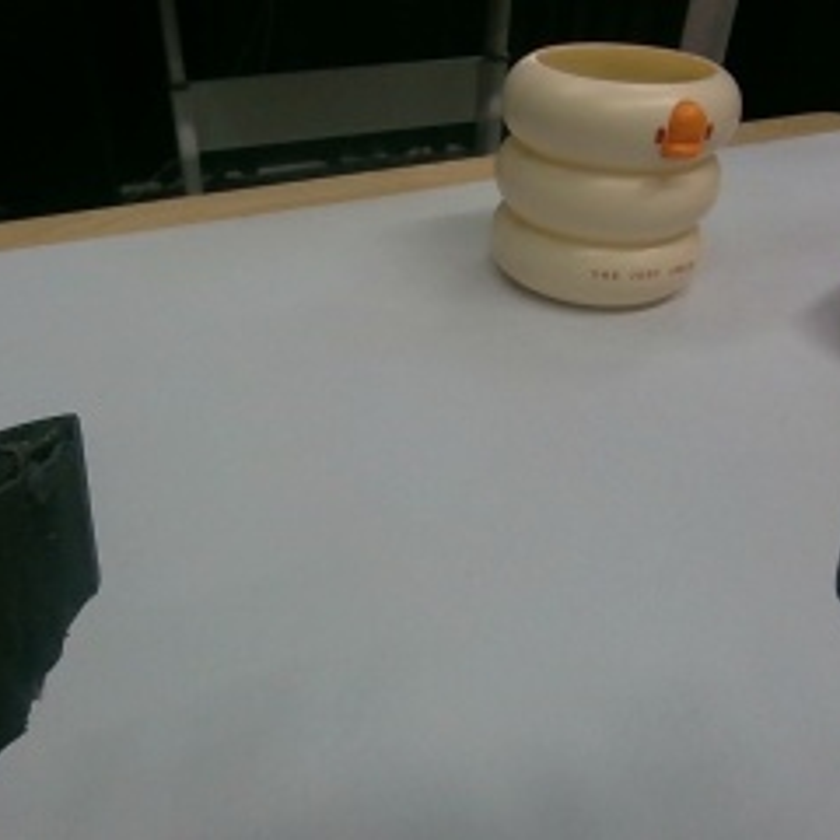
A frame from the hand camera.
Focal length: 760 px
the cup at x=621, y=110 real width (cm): 9.8
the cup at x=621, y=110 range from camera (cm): 30.1
